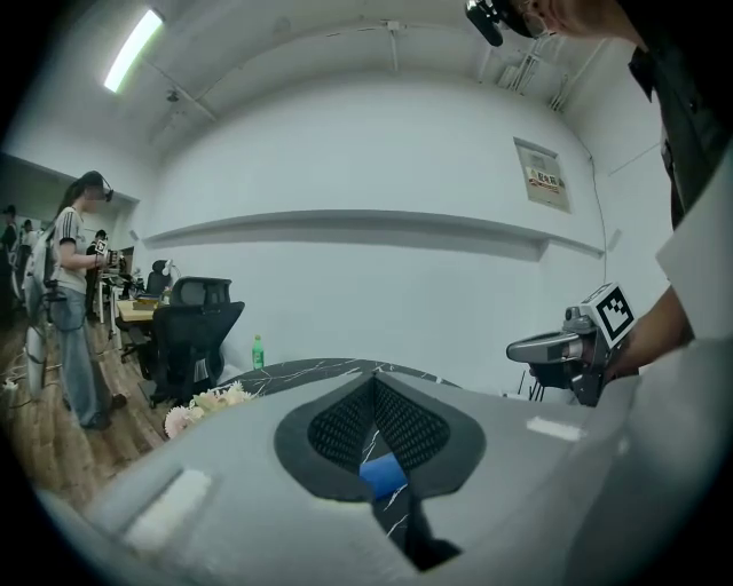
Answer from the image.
**Say the depth of pixel column 441, row 347.**
100.2 centimetres

**What distance is pixel column 430, row 243 from the camera at?**
101.6 centimetres

**Looking at this photo, what's the depth of pixel column 369, row 218?**
101.8 centimetres

**Tell me the distance from the viewpoint to pixel column 297, row 400.**
6.7 centimetres

**Need depth of pixel column 458, row 291 from the camera.**
99.0 centimetres

**whats closer to the camera pixel column 404, row 198 or pixel column 280, row 374**
pixel column 280, row 374

**Estimate the distance that separates pixel column 404, row 198 and pixel column 458, row 291.**
63.4 centimetres

**How far would I have to move to get from pixel column 441, row 347 to pixel column 297, row 400 in a straight line?**
109.7 centimetres

